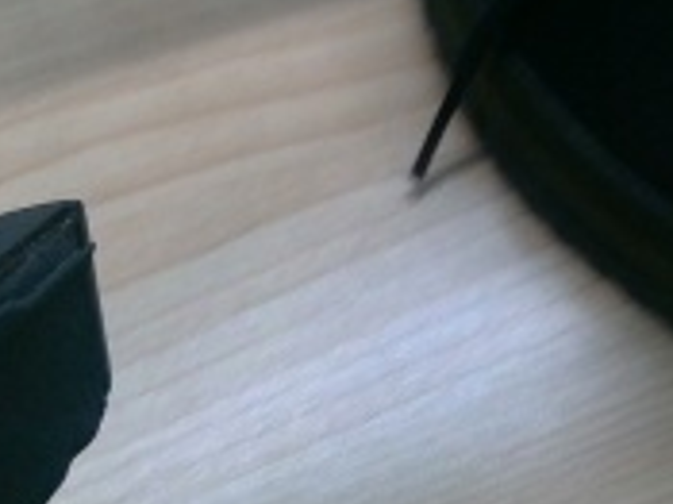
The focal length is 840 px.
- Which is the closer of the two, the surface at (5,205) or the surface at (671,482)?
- The surface at (671,482).
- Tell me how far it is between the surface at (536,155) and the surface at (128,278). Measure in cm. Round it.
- 8 cm.
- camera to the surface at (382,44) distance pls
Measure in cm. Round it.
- 19 cm.
